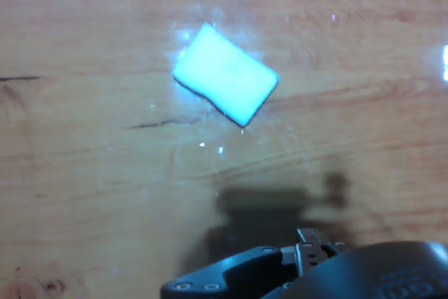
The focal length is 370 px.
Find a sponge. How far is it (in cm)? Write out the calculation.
Pixel: (215, 70)
Edge pixels: (187, 48), (262, 102)
Size in the image = sqrt((262 - 187)^2 + (102 - 48)^2) = 92 px
Physical size ≈ 9.5 cm
Depth = focal length * physical size / size in the image = 370 * 9.5 / 92 = 38.2 cm
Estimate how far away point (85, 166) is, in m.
0.412
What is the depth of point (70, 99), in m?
0.405
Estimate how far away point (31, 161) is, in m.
0.407
